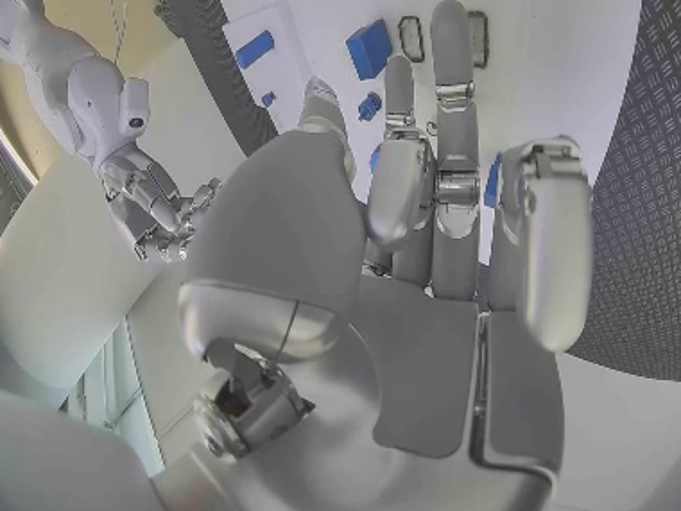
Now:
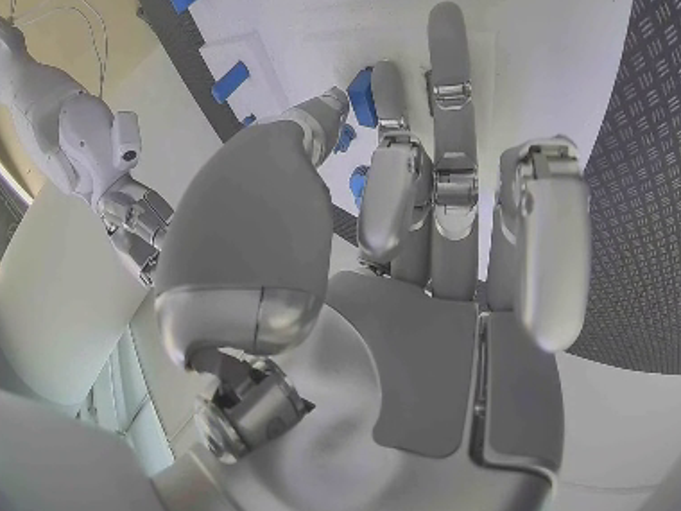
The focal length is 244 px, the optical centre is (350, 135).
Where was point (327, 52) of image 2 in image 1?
[360, 9]
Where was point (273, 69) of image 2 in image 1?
[299, 37]
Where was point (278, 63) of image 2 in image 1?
[306, 30]
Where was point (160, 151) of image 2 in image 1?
[170, 144]
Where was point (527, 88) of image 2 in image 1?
[561, 32]
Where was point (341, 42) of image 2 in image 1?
out of view
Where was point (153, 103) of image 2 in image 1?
[167, 95]
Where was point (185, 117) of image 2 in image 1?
[198, 113]
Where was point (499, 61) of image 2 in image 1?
[533, 4]
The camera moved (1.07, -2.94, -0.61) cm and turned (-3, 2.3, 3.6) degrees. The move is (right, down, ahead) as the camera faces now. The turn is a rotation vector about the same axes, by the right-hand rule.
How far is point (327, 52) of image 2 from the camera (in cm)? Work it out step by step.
Same point in image 1: (360, 9)
Lens distortion: too large to triangulate
Estimated depth ≈ 14.7 cm
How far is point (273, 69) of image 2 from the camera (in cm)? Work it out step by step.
Same point in image 1: (299, 37)
Lens distortion: too large to triangulate
Estimated depth ≈ 20.7 cm
